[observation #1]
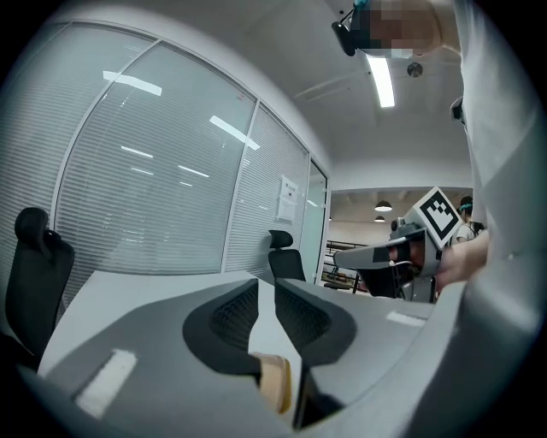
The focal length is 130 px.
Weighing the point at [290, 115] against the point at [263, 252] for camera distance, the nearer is the point at [263, 252].
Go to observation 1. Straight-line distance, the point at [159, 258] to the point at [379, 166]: twelve feet.
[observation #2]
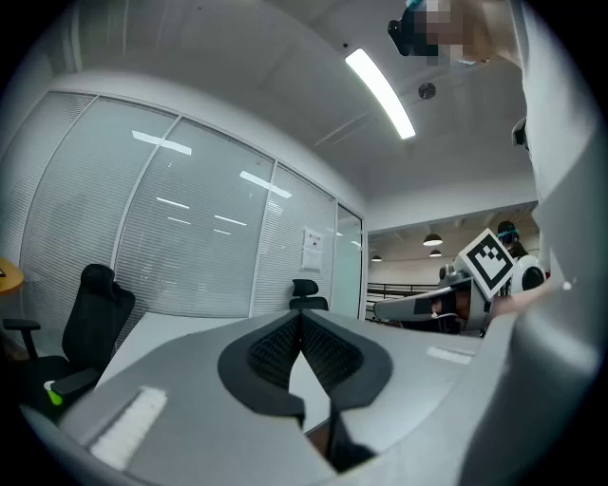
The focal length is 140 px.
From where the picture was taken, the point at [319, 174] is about seven feet away.
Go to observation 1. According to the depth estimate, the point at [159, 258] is two feet from the camera.
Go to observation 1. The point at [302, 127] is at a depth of six feet.
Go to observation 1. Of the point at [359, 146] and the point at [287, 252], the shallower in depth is the point at [287, 252].
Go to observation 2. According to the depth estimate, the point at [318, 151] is seven feet from the camera.
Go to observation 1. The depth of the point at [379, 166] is seven feet.
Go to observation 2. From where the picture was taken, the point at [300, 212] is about five feet away.
